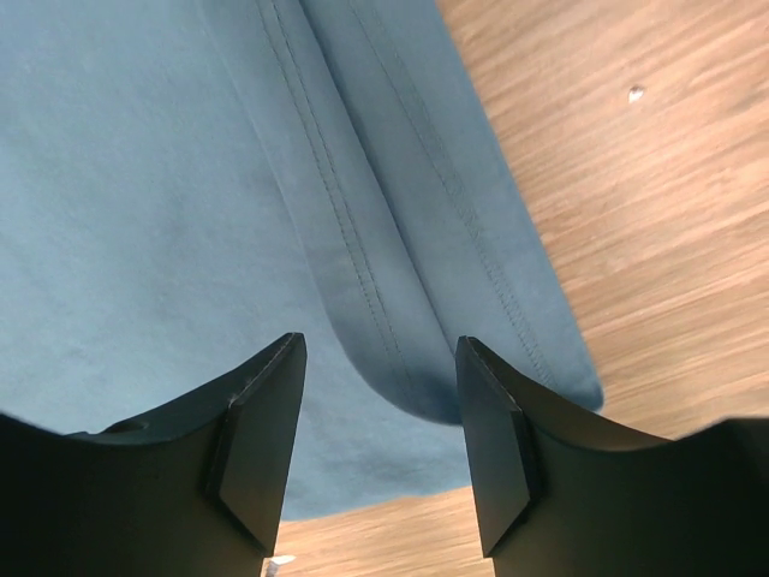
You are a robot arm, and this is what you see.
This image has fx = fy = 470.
The small white scrap at 284,559 is located twenty centimetres from the end effector's fingertips.
Along where the gripper points, the separation between its tips and the cloth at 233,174 is six centimetres.
In the photo, the cloth is found to the left of the gripper.
